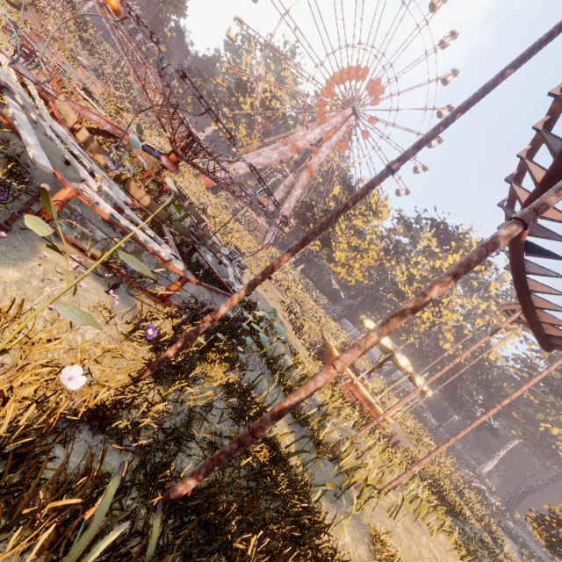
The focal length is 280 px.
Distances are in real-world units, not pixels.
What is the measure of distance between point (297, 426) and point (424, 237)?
5007 centimetres

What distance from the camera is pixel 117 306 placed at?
5875 millimetres

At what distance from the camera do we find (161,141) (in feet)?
117

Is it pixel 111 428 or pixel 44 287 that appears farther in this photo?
pixel 44 287

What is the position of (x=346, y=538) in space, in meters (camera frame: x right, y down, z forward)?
(1.67, 6.57, 7.16)

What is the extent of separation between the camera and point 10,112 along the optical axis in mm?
5773

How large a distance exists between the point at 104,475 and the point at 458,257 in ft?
176

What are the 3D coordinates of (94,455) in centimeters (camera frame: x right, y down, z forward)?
(-223, 208, 336)

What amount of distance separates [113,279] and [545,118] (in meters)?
10.5

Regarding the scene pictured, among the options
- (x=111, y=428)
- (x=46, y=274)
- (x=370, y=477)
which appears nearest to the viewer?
(x=111, y=428)

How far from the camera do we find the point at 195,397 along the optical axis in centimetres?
576

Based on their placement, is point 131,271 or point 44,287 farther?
point 131,271

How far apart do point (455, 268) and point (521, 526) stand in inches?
2797

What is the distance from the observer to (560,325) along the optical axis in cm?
964

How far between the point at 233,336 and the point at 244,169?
38.1 metres

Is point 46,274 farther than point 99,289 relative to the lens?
No

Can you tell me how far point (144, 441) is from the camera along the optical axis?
13.7 ft

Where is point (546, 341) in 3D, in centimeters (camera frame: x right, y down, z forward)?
(1023, 232, 1082)

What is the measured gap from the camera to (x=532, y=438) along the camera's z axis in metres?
52.8

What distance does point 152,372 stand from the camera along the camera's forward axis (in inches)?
196

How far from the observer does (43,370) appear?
341 cm

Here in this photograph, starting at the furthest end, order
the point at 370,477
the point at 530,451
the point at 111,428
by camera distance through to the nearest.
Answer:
the point at 530,451 > the point at 370,477 > the point at 111,428

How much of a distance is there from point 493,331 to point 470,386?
164 ft
